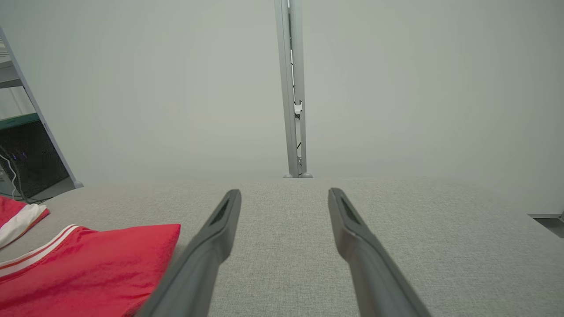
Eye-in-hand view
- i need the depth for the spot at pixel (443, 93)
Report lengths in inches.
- 25.8 in
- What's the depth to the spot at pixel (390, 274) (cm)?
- 6.4 cm
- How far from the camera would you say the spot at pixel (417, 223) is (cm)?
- 32.7 cm
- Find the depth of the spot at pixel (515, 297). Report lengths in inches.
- 8.2 in
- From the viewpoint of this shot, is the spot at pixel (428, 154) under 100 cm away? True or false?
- true
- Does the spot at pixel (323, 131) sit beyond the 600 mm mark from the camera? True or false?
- true
